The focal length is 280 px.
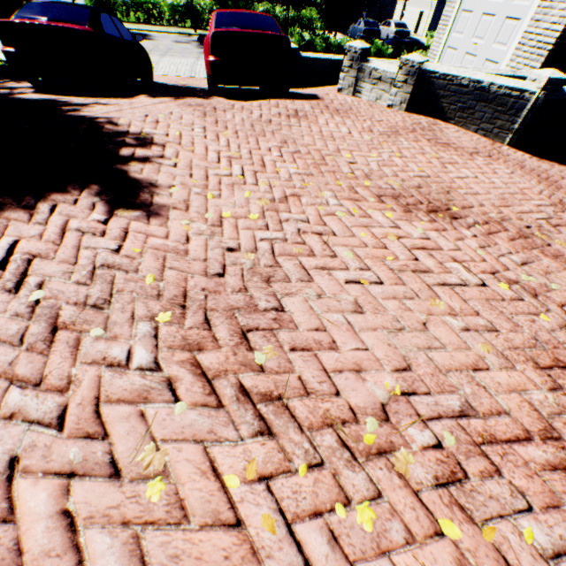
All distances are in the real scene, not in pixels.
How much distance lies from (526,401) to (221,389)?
81.2 inches

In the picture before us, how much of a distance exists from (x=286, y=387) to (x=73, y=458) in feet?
3.79

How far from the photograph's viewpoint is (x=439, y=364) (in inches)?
80.3

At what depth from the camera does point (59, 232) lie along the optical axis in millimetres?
2570

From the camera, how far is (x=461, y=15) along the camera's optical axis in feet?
30.7

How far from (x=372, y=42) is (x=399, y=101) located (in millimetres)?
10673

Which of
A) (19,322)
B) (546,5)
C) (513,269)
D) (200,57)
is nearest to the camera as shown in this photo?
(19,322)

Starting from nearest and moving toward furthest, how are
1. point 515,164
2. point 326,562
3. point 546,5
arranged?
point 326,562 → point 515,164 → point 546,5

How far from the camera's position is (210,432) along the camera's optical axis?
1.57 metres

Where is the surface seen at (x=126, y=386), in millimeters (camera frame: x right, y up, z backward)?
(-930, -615, -1676)

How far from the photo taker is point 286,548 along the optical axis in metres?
1.29

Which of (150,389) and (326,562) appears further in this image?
(150,389)

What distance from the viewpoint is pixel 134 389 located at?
1.67 metres

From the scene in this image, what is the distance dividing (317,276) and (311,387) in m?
0.99

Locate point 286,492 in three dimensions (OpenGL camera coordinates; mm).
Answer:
(20, -1061, -1436)

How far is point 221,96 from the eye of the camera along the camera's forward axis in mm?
6613

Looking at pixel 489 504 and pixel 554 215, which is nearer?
pixel 489 504

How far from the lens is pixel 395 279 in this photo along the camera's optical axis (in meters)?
2.57

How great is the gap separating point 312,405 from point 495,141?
6.55 metres

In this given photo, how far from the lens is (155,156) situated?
3756mm

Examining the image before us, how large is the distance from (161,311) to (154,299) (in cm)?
14

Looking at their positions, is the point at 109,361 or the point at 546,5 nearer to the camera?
the point at 109,361

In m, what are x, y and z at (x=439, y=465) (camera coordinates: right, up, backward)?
(0.89, -1.04, -1.61)
